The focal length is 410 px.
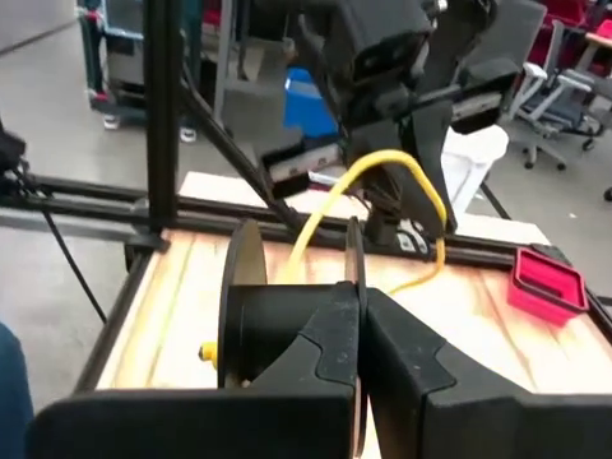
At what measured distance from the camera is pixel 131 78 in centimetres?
243.0

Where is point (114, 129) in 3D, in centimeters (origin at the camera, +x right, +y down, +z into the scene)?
(-114.1, -59.7, 249.4)

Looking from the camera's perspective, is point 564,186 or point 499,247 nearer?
point 499,247

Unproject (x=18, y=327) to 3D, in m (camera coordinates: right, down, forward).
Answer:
(-0.909, 0.309, 1.327)

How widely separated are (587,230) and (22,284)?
10.065 ft

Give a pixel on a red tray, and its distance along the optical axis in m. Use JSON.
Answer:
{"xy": [545, 283], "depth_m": 0.694}

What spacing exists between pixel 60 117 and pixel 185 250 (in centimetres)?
235.4

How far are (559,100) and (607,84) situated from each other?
0.366 meters

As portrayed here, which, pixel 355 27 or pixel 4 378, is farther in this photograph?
pixel 4 378

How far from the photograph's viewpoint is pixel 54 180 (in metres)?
0.685

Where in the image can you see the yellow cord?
(342, 181)

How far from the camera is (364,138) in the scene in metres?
0.253

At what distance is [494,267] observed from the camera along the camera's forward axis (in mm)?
740

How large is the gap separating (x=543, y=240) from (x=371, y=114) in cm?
75.9

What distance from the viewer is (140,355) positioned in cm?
47.9

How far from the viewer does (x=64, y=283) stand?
1.502 metres

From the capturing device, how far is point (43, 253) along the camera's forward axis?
160.5 cm

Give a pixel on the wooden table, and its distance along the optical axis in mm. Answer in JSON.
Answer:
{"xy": [473, 333], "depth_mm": 601}

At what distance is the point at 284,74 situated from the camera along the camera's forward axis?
274.8 cm

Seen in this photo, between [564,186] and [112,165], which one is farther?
[564,186]
